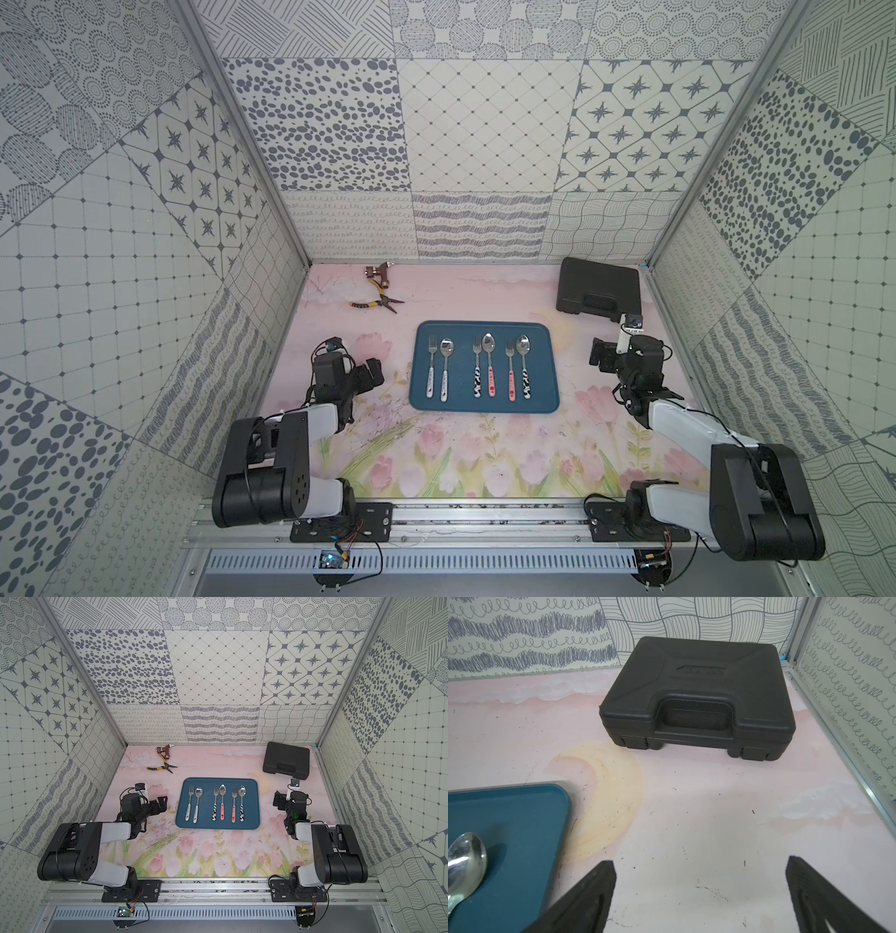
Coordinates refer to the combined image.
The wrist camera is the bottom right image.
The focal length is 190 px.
Q1. Which way and how far, horizontally and vertically, to line the fingers up with the black case @ [698, 692]? (Unit: millimeters)
A1. Left by 1 millimeter, up by 55 millimeters

Q2. Need depth of the black case @ [698, 692] from the camera. (Unit: millimeters)
A2. ~238 millimeters

